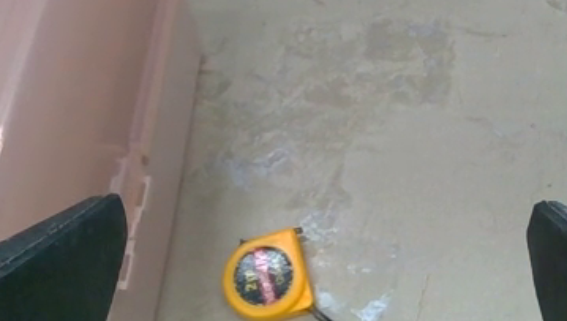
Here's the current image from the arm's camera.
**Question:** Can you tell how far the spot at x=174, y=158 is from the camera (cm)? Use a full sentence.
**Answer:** The camera sees the spot at x=174, y=158 at a depth of 50.0 cm.

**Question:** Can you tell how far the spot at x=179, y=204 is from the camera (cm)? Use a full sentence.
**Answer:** The camera sees the spot at x=179, y=204 at a depth of 52.5 cm.

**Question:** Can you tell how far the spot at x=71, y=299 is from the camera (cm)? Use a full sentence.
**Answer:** The camera sees the spot at x=71, y=299 at a depth of 12.7 cm.

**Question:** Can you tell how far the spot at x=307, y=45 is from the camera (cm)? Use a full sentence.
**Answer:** The camera sees the spot at x=307, y=45 at a depth of 56.6 cm.

